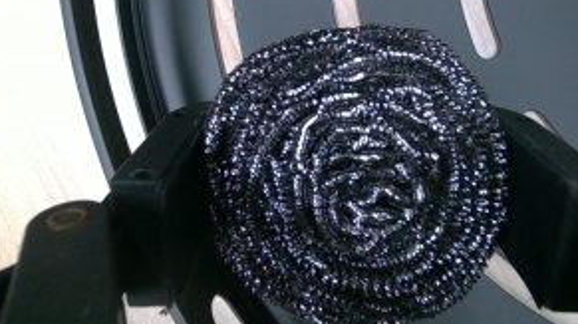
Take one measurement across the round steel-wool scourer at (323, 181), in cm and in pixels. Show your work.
Real span ≈ 4.6 cm
Endpoints: (213, 190), (505, 168)
Span in pixels = √((505 − 213)² + (190 − 168)²) = 293 px
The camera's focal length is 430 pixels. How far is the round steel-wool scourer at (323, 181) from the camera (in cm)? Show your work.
Distance from the camera = focal length × real span ÷ span in pixels = 430 × 4.6 ÷ 293 = 6.8 cm
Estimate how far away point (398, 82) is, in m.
0.063
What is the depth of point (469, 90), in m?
0.065
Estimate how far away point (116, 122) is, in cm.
9.6
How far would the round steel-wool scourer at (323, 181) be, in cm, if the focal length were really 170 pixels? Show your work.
Distance from the camera = focal length × real span ÷ span in pixels = 170 × 4.6 ÷ 293 = 2.7 cm
